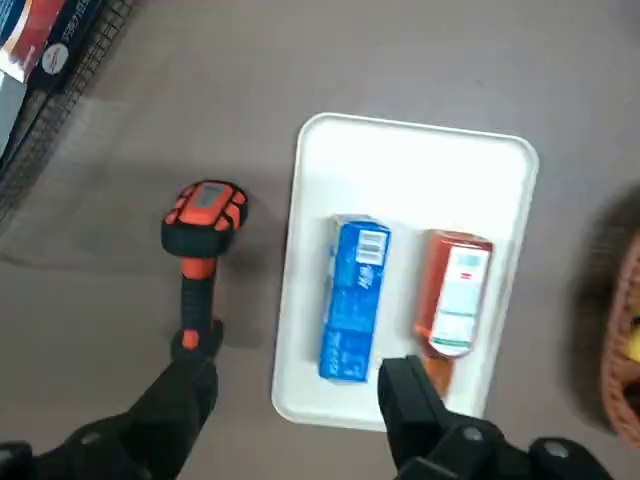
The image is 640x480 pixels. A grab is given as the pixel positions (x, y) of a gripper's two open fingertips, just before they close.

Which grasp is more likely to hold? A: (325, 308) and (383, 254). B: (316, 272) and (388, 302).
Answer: B

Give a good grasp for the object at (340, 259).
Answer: [[318, 292], [384, 299]]

